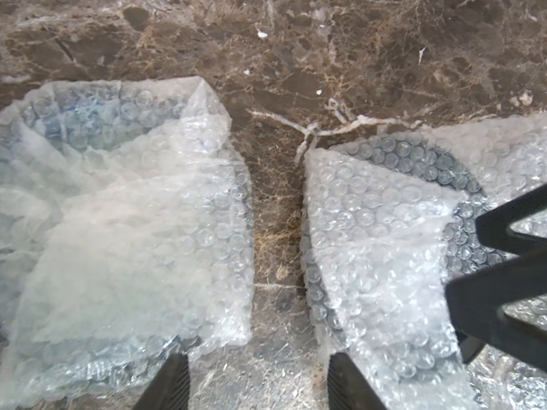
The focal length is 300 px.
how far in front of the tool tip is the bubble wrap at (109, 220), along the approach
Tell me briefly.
The axial distance from the jaws to the bubble wrap at (109, 220) is 59 millimetres.
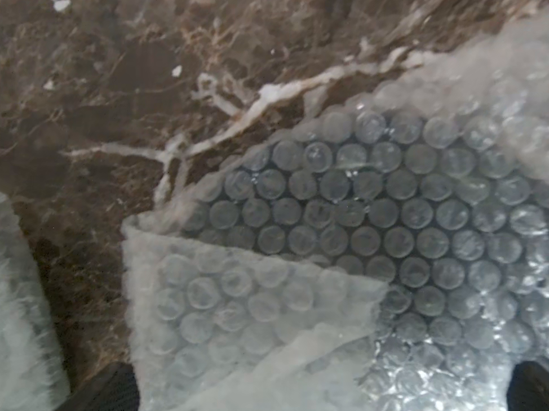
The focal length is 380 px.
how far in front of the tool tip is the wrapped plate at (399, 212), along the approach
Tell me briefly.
The axial distance from the jaws to the wrapped plate at (399, 212) is 40 millimetres.
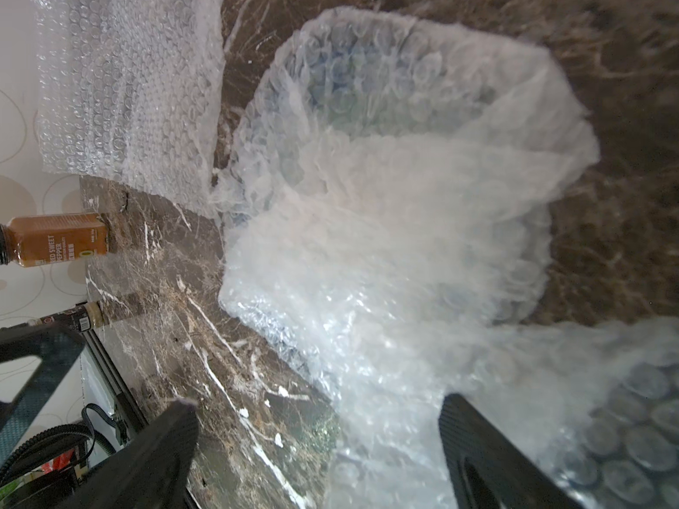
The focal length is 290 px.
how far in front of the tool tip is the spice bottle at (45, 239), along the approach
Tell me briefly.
The axial distance from the jaws to the spice bottle at (45, 239) is 232 millimetres.
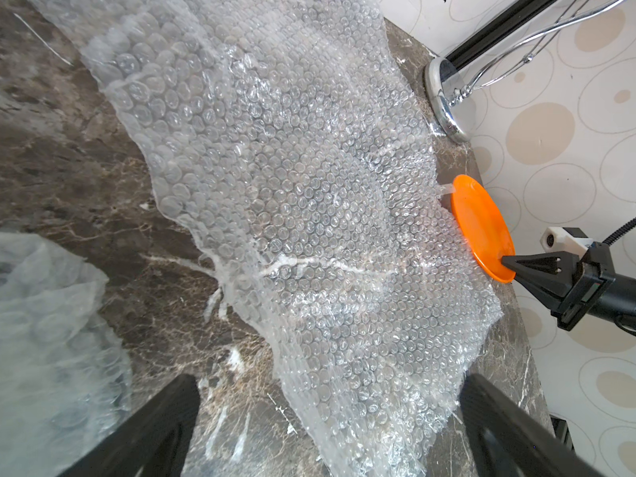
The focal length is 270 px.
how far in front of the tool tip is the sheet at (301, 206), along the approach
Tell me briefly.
The axial distance from the jaws to the sheet at (301, 206) is 147 millimetres.
